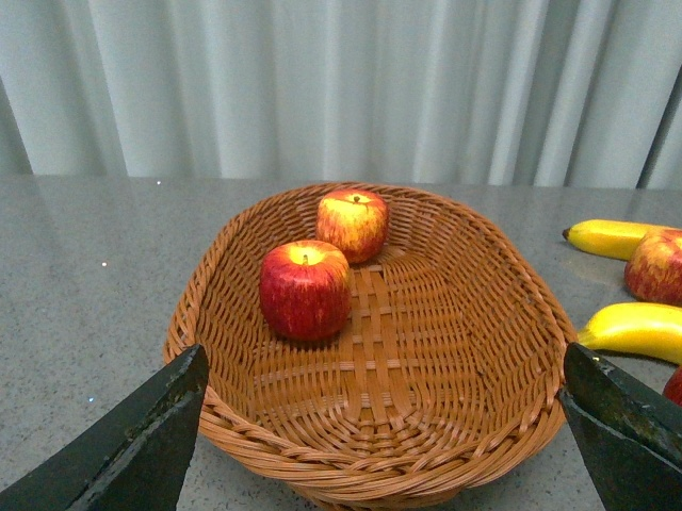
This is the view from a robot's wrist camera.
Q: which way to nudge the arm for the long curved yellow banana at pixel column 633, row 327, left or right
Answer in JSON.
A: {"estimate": "right"}
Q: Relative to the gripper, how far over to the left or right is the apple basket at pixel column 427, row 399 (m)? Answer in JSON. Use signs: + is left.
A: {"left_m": -0.046}
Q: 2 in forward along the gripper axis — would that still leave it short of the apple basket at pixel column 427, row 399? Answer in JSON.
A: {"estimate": true}
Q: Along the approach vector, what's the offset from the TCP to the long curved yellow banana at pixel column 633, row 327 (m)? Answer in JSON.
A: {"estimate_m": 0.172}
